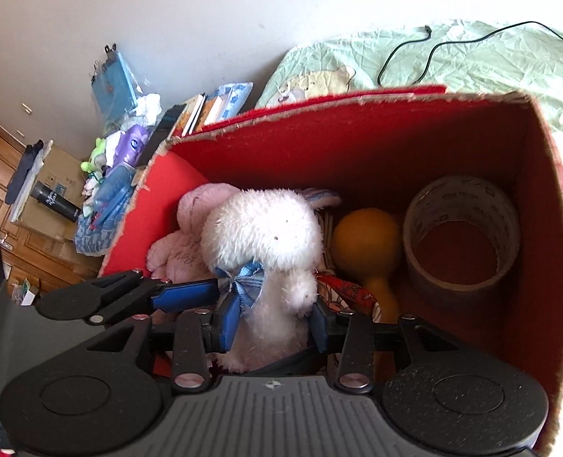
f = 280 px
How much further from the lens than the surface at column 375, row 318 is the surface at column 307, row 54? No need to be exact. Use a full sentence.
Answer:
With the surface at column 375, row 318 set to zero depth, the surface at column 307, row 54 sits at 31 centimetres.
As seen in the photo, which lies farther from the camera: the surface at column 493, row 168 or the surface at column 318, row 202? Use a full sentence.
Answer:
Checking the surface at column 493, row 168 against the surface at column 318, row 202, the farther from the camera turns out to be the surface at column 318, row 202.
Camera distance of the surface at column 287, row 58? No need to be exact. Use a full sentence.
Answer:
The surface at column 287, row 58 sits 50 centimetres from the camera.
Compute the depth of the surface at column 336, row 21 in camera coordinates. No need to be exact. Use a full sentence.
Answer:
Measured from the camera, the surface at column 336, row 21 is 42 centimetres away.
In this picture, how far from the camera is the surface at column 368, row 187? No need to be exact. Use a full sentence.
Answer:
The surface at column 368, row 187 lies at roughly 21 centimetres from the camera.
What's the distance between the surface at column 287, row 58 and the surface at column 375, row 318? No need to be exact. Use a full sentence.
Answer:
Between the surface at column 287, row 58 and the surface at column 375, row 318, the distance is 53 centimetres.
